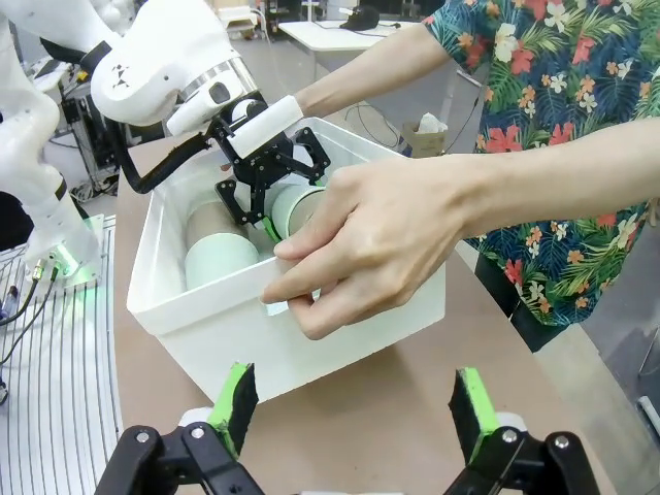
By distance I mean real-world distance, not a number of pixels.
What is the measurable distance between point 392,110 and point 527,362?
2.817 meters

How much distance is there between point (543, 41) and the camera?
37.9 cm

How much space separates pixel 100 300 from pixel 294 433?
0.565 m

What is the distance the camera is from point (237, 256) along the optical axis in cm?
37.1

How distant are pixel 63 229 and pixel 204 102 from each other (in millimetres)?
599

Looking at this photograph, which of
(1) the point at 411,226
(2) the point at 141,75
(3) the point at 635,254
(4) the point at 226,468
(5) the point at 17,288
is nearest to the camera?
(4) the point at 226,468

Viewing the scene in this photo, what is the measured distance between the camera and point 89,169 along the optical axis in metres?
2.041

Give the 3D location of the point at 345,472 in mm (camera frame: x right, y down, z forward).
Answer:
(20, 258, 396)

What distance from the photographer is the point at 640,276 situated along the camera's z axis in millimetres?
1797

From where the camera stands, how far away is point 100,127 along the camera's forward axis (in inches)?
84.78

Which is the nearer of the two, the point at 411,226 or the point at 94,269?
the point at 411,226

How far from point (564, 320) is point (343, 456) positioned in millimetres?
443

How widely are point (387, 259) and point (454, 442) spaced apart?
34.8 centimetres

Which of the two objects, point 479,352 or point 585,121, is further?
point 479,352

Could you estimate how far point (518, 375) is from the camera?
0.482 m

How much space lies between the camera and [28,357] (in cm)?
59.7

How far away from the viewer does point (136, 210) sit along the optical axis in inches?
27.66

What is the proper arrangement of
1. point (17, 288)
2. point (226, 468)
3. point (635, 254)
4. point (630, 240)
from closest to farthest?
1. point (226, 468)
2. point (630, 240)
3. point (17, 288)
4. point (635, 254)

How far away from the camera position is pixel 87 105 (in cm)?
203.5

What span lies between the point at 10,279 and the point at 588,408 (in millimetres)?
2163

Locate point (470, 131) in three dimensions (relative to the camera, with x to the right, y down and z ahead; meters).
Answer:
(1.202, -1.089, 2.864)

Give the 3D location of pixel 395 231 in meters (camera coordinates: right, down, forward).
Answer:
(0.036, -0.015, 0.199)

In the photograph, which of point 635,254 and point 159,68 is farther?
point 635,254
